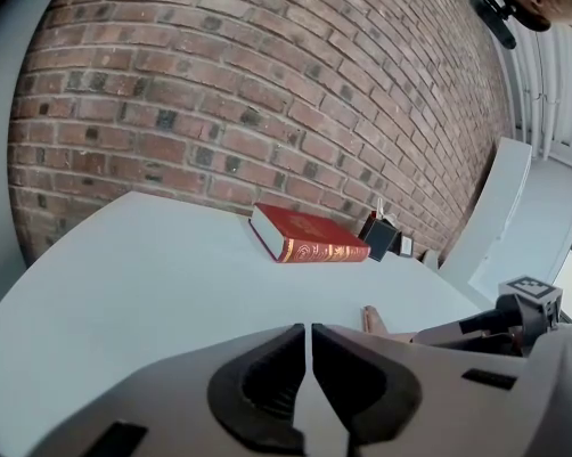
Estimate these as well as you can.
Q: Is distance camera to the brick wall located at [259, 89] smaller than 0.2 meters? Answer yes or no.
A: No
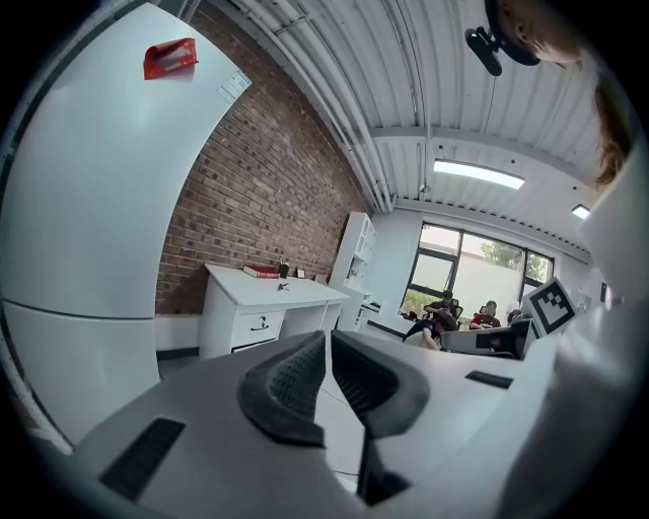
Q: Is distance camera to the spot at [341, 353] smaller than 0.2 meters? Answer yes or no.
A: Yes
